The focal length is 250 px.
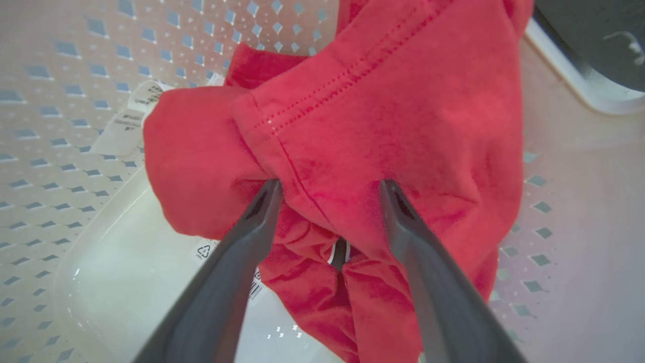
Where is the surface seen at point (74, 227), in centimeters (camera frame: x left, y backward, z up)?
(15.2, -14.4, -3.4)

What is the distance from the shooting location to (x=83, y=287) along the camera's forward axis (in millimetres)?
157

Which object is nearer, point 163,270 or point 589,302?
point 589,302

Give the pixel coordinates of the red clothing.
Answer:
[383, 111]

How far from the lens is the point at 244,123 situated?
0.097 m

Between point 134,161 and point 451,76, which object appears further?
point 134,161

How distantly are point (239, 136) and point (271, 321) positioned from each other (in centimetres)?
14.7

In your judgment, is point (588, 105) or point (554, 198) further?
point (554, 198)

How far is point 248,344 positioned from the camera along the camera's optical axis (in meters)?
0.176

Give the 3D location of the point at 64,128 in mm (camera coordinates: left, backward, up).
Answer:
(113, -103, 19)

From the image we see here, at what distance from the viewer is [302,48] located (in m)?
0.140

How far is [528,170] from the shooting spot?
105mm

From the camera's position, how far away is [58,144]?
106 millimetres

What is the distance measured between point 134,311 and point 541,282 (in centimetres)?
23.7

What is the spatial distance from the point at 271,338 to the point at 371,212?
0.141 m

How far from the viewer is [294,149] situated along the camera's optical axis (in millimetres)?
98

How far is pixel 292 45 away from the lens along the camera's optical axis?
0.139 metres

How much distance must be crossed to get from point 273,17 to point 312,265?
136 millimetres
